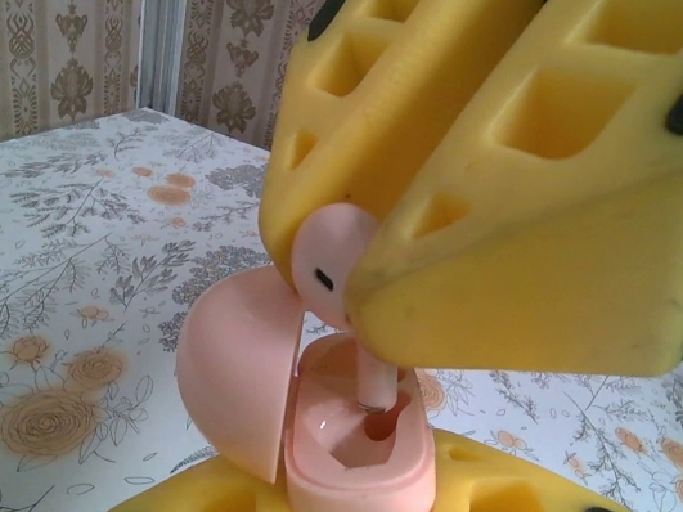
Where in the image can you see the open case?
(354,458)

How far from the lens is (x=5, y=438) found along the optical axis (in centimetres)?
23.6

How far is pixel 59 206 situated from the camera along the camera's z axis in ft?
1.395

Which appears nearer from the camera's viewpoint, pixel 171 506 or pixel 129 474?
pixel 171 506

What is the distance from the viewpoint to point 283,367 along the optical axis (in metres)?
0.060

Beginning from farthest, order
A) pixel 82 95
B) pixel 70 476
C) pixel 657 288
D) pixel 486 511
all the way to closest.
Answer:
pixel 82 95, pixel 70 476, pixel 486 511, pixel 657 288

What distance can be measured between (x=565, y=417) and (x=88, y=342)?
327 mm

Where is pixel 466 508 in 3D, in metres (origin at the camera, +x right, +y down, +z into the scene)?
(0.016, 0.032, 0.062)

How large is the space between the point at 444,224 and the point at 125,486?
0.237 meters

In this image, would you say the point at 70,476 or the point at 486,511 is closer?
the point at 486,511

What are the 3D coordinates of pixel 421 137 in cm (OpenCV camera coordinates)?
(1.2, -1.7, 7.3)

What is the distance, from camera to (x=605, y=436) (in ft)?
1.146

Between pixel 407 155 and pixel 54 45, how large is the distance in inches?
24.99

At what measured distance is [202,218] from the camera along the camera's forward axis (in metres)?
0.473

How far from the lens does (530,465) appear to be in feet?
0.233

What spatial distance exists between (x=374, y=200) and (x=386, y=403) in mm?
30

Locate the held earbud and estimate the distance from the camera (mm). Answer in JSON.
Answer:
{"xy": [320, 263], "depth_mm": 61}

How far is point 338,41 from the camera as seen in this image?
0.250 ft

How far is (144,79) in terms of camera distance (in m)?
0.726
